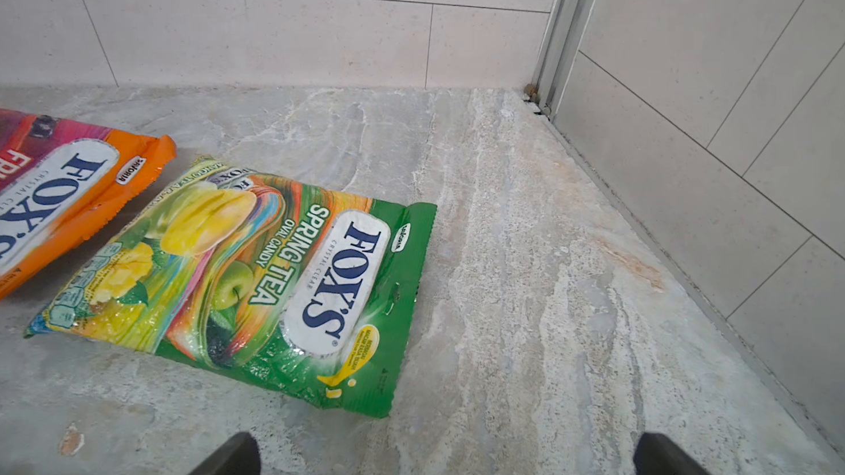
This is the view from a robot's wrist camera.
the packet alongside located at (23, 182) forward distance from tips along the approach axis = 150 mm
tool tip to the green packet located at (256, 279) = 136 mm
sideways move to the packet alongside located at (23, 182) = left: 237 mm
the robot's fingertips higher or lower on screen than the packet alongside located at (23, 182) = lower
